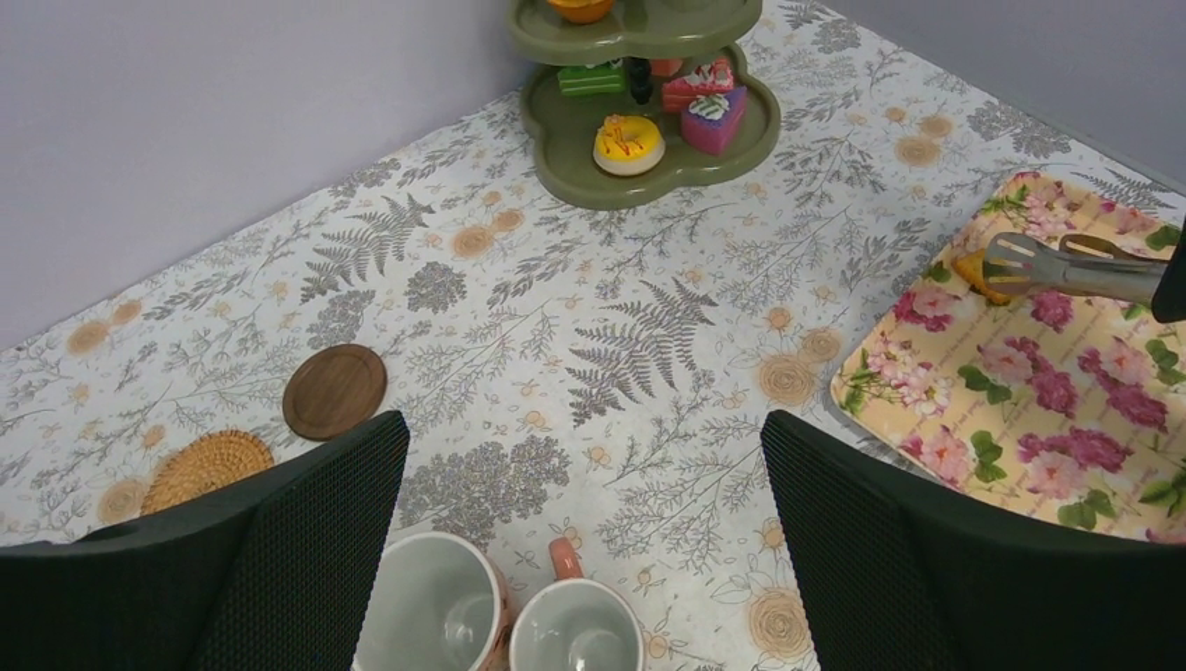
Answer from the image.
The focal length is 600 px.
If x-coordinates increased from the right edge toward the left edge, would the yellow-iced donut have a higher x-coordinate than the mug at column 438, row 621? no
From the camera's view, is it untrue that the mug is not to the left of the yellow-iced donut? yes
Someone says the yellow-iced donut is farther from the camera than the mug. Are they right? yes
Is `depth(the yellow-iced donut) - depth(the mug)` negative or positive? positive
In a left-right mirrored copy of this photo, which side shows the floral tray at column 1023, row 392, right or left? left
